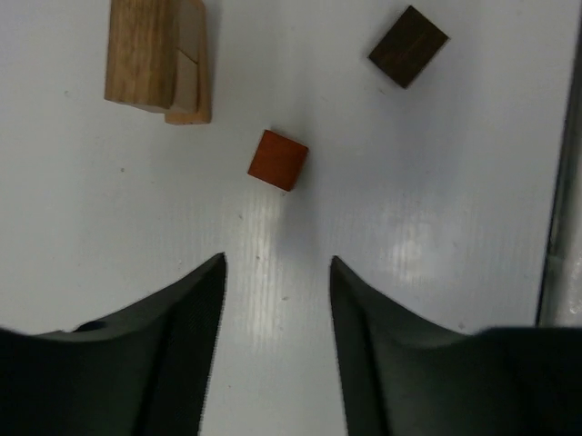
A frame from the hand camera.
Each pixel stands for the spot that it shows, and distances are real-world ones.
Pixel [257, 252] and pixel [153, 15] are 6 inches apart.
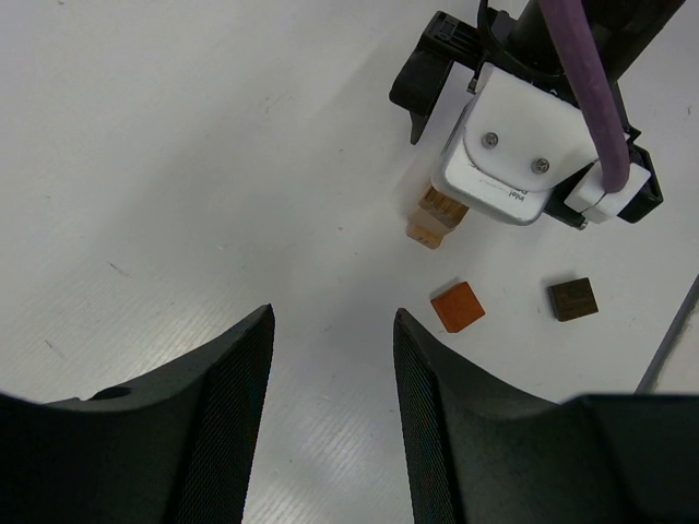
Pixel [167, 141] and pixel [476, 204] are 10 inches apart.
